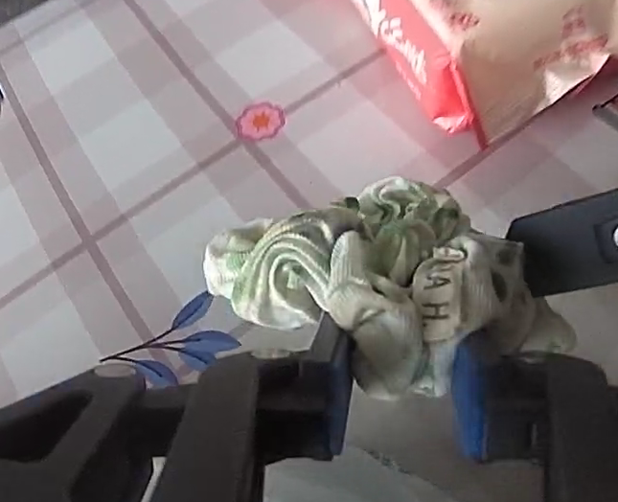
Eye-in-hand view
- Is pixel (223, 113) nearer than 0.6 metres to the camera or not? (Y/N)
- Y
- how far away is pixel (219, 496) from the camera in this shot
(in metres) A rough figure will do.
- 0.07 metres
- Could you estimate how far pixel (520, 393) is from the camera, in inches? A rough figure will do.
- 4 inches
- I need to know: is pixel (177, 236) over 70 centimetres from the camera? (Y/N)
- N
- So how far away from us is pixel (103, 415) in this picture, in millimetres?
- 89 millimetres
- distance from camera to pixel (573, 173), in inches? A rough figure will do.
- 11 inches
